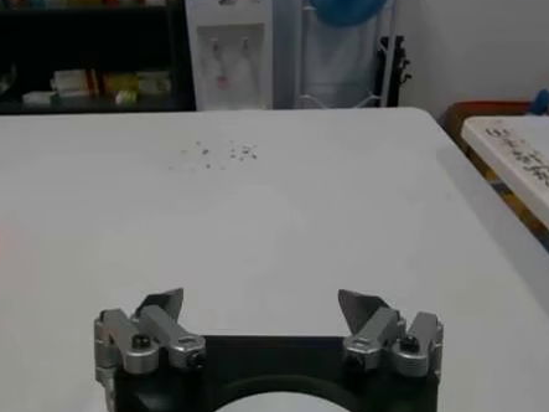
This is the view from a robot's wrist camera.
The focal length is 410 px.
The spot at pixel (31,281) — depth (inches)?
13.8in
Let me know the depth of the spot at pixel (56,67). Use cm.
179.6cm
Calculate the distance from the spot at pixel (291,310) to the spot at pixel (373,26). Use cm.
170.3cm
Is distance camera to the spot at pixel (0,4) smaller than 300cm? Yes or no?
Yes
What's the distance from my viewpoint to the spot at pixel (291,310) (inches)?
12.8in
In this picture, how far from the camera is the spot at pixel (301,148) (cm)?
56.2cm
